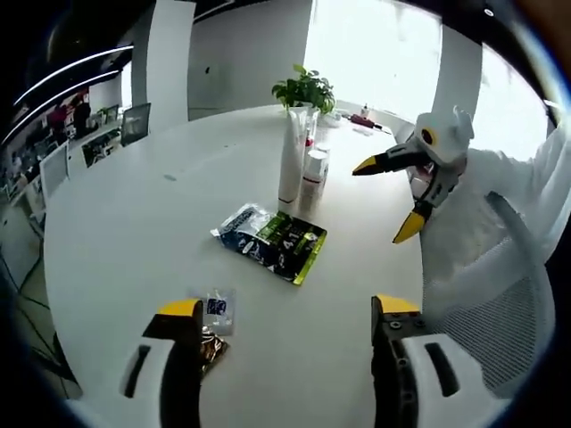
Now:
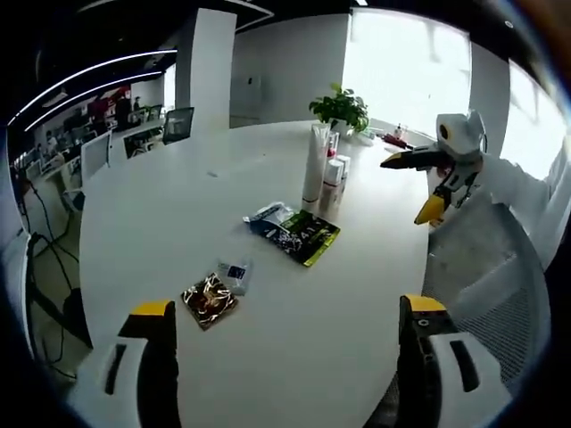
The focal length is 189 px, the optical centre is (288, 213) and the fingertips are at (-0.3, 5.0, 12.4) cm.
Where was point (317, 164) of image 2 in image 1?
[294, 157]
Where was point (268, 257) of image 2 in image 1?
[251, 278]
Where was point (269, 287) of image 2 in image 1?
[259, 318]
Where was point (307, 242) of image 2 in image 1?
[292, 252]
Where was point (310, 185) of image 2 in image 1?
[288, 183]
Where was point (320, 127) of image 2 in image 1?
[298, 113]
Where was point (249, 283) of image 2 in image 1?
[234, 318]
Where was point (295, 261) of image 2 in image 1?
[282, 280]
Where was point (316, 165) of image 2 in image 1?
[293, 158]
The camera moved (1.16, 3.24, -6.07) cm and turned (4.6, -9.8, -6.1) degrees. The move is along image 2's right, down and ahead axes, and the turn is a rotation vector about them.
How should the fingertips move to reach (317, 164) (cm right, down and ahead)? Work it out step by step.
Same point in image 1: (294, 157)
Lens distortion: small
Corrected for the turn = (294, 157) rotated by (-4.6, 9.8, 6.1) degrees = (332, 175)
Shift in x = 332 - 317 = 15 px
Pixels from centre = 332 - 288 = 44 px
Depth = (focal length × move right - pixels from centre × move ahead) / shift = (189 × 1.16 - 44 × (-6.07)) / 15 = (219.24 - (-267.08)) / 15 = 486.32 / 15 = 32.4 cm
Right of the camera ≈ 5.0 cm
Down from the camera ≈ -8.8 cm
Offset = (right, down, depth) - fingertips = (5.0, -8.8, 32.4) - (-0.3, 5.0, 12.4) = (5.3, -13.8, 20.0) cm
Between the fingers? no
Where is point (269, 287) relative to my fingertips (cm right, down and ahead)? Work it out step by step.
Same point in image 1: (259, 318)
Lens distortion: too large to triangulate
Depth ≈ 24.9 cm
Right of the camera ≈ -2.7 cm
Down from the camera ≈ 10.2 cm
Offset = (right, down, depth) - fingertips = (-2.7, 10.2, 24.9) - (-0.3, 5.0, 12.4) = (-2.4, 5.2, 12.5) cm
Between the fingers? no
